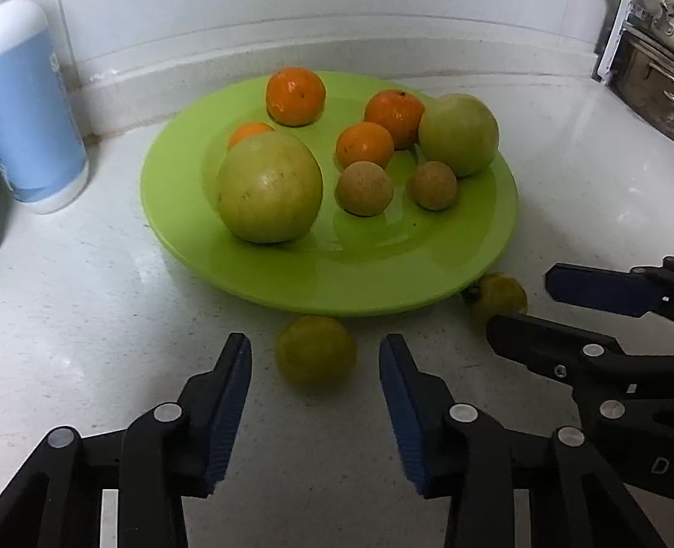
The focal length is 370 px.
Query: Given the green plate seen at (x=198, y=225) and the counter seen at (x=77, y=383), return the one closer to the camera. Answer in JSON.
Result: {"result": "counter"}
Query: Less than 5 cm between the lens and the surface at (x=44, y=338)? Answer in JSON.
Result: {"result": false}
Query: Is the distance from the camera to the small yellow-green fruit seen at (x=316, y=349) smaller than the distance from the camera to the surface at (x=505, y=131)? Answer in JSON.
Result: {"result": true}
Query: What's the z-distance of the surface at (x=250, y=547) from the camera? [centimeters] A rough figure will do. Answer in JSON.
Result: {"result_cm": 10}
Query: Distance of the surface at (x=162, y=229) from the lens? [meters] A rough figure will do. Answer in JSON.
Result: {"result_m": 0.16}
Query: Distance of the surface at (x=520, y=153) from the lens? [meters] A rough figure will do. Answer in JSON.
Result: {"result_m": 0.26}
